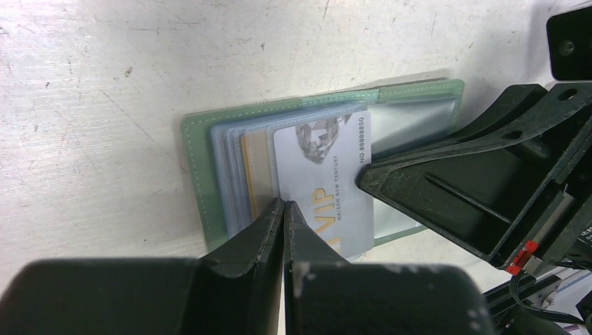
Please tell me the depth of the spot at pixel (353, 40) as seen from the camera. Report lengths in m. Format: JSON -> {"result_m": 0.148}
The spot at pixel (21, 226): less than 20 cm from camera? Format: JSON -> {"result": true}
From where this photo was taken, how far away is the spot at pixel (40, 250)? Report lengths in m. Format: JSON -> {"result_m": 0.127}
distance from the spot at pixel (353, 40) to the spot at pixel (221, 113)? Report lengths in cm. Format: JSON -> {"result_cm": 7.4}
